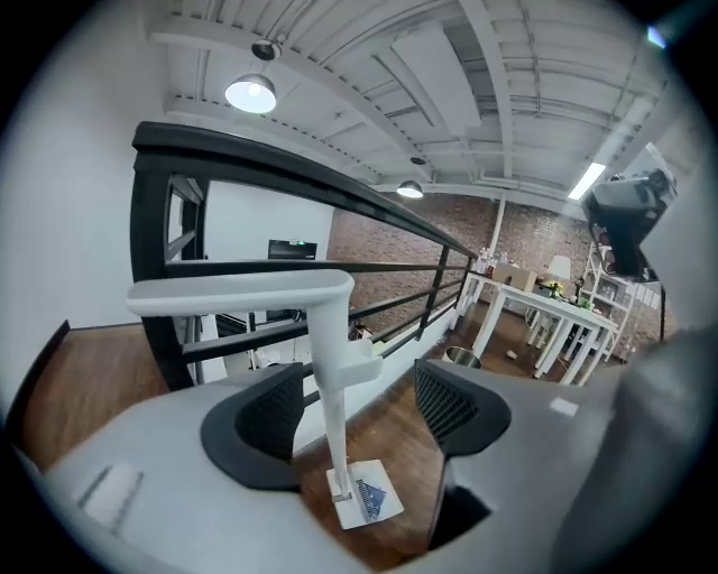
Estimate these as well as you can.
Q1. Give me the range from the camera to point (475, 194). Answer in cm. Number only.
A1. 323.4

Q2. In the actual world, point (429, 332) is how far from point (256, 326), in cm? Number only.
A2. 612.1

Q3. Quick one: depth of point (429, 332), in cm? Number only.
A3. 155.2

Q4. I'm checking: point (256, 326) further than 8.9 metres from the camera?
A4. Nope.

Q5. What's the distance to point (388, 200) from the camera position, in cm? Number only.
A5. 50.3

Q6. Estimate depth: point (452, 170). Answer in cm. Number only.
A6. 350.0

